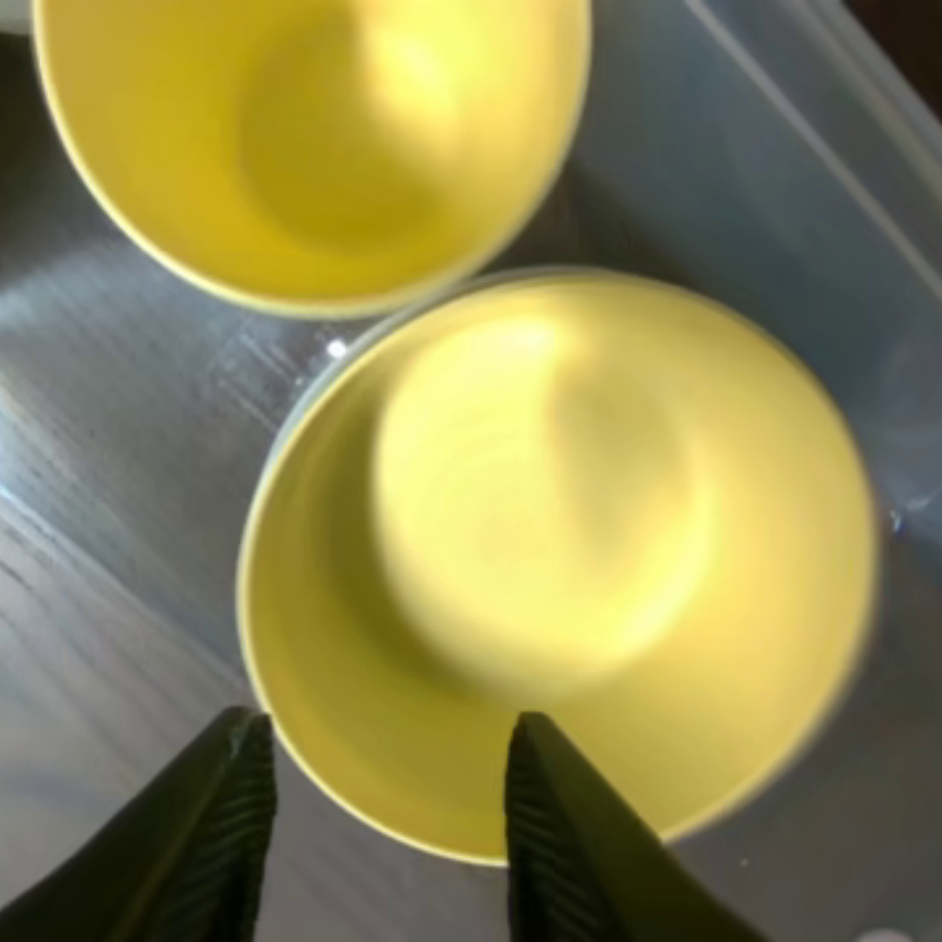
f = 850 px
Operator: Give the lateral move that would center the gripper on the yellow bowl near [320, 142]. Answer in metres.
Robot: For the yellow bowl near [320, 142]: 0.014 m to the left.
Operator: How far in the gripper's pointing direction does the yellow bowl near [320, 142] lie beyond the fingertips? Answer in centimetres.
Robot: Around 13.7 cm to go.
